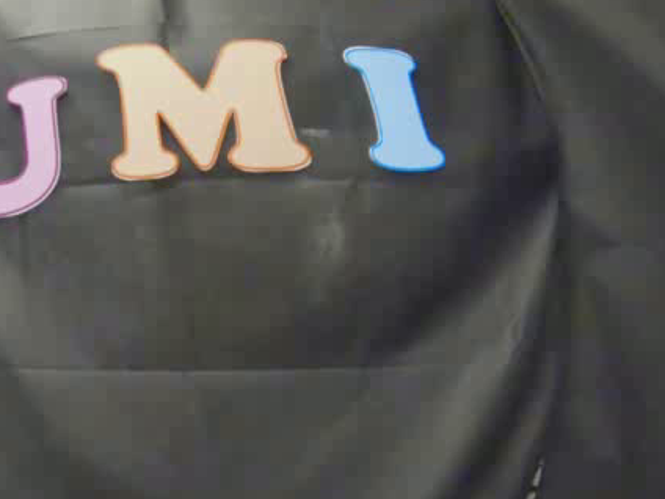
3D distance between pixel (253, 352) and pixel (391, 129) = 0.526 m
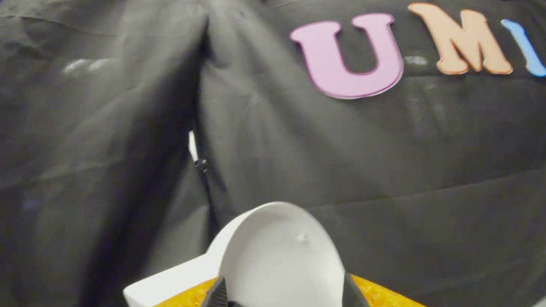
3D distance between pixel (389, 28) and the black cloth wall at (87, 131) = 0.815 m
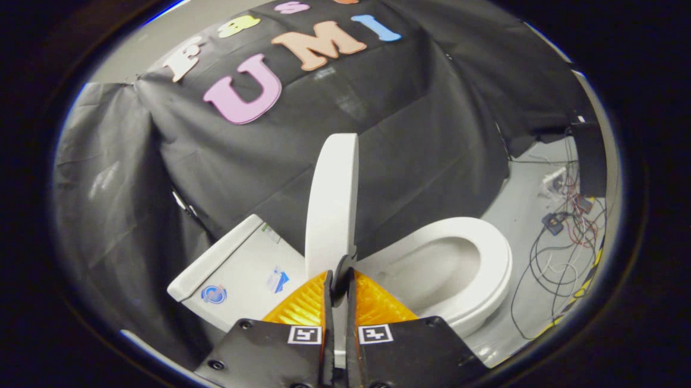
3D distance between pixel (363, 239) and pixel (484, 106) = 1.043 m
